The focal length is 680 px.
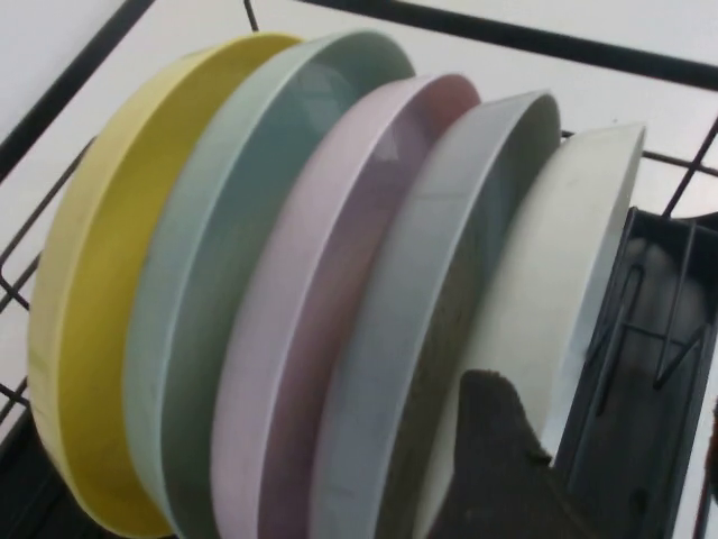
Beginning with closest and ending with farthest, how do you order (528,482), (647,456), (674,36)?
(528,482), (647,456), (674,36)

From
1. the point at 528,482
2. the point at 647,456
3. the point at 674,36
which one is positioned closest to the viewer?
the point at 528,482

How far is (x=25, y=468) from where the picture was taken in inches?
13.69

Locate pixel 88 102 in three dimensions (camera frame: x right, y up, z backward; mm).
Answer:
(-196, 130, -509)

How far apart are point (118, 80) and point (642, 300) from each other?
39.8 centimetres

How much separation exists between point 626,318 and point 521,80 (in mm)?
180

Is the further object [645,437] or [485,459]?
[645,437]

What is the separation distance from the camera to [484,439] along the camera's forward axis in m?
0.086

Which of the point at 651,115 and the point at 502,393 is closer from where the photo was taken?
the point at 502,393

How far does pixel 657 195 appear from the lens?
374mm

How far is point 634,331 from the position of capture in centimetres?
33.2

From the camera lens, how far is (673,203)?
0.365m

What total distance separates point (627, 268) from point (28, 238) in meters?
0.365

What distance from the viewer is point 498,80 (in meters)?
0.441

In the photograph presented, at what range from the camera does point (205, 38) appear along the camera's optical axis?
51.9 cm

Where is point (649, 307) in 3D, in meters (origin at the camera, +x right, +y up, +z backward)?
(0.146, -0.014, -0.336)

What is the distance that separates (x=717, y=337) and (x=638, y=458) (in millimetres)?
74

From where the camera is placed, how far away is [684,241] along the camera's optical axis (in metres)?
0.348

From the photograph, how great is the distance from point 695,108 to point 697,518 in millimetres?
232

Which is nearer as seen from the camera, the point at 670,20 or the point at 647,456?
the point at 647,456

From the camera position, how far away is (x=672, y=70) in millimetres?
415

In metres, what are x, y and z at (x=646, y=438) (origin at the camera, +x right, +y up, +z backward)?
(0.133, -0.072, -0.309)

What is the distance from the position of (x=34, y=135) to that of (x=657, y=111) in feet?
1.382
